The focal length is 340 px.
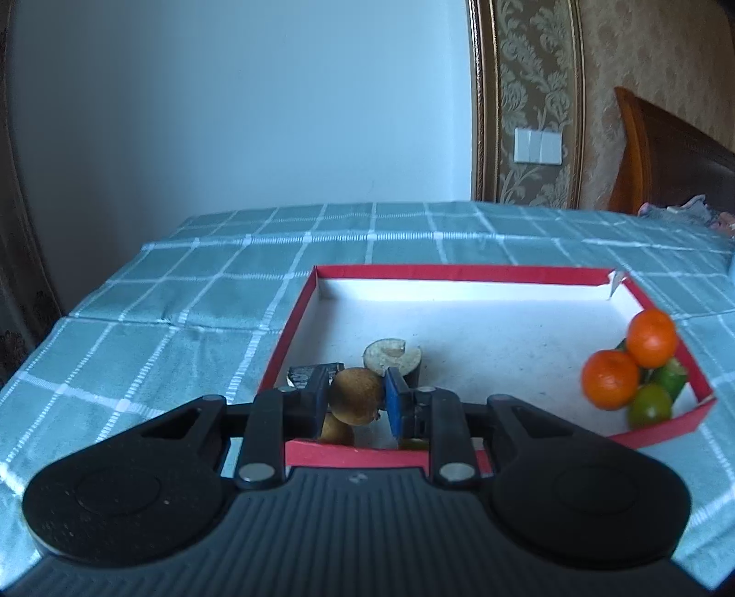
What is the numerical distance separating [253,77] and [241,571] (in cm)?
84.9

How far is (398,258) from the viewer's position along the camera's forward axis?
41.3cm

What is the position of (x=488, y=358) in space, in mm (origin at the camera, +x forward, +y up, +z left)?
(248, -50, -101)

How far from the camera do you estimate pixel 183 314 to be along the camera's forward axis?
12.65 inches

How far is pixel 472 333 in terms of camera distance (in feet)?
0.894

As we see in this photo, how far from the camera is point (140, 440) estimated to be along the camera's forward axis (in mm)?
62

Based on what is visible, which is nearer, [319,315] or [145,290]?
[319,315]

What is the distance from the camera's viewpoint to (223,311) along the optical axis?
326 mm

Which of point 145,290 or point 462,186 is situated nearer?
point 145,290

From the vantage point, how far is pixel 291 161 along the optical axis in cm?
76.8

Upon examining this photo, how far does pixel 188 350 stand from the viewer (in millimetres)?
275

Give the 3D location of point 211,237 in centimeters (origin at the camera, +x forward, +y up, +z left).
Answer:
(51.0, 9.0, 23.4)

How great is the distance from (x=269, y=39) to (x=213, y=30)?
14.3 cm

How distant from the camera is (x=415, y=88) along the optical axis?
0.730m

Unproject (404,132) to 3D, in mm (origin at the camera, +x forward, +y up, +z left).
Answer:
(780, 399, -118)

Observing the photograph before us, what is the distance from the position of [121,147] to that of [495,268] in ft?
2.838

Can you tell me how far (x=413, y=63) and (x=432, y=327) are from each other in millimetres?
726

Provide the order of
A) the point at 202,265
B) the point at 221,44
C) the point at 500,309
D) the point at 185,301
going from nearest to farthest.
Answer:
the point at 500,309, the point at 185,301, the point at 202,265, the point at 221,44

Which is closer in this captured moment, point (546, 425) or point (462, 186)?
point (546, 425)

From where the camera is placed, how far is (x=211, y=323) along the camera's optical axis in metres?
0.309

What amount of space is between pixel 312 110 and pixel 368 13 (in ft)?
0.966

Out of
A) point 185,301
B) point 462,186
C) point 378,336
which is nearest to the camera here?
point 378,336

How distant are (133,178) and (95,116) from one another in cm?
21.3
